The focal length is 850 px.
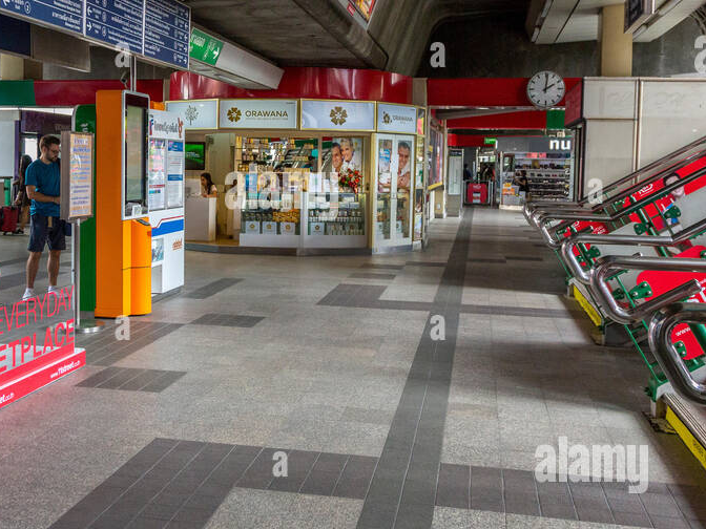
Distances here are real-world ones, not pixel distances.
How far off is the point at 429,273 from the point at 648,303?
953cm

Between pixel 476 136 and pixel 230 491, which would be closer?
pixel 230 491

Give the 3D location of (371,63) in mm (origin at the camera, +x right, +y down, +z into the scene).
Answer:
(289, -3328, 13998)

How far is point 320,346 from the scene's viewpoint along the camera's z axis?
23.6 feet

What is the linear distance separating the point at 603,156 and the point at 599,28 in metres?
3.40

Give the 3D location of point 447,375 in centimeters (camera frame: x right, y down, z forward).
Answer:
(69, 82, 641)

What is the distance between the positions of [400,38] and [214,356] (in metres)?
9.87

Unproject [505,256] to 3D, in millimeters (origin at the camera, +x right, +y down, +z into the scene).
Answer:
(2678, -145, 15286)

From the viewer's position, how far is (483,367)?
264 inches

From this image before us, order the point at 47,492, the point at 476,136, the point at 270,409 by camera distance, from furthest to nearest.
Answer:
1. the point at 476,136
2. the point at 270,409
3. the point at 47,492

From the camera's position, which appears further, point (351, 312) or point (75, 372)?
point (351, 312)

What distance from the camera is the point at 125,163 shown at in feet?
26.1

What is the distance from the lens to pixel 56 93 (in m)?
16.3

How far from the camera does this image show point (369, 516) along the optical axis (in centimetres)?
377

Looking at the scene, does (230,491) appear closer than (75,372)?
Yes

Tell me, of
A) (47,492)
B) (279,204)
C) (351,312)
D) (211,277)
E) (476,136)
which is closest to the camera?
(47,492)

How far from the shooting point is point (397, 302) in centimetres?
975

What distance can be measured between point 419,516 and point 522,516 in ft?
1.50

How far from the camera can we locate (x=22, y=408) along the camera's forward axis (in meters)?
5.17

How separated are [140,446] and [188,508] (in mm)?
903

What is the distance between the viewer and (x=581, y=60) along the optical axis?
19051 millimetres

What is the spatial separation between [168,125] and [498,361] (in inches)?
177

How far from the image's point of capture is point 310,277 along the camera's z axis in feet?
38.6
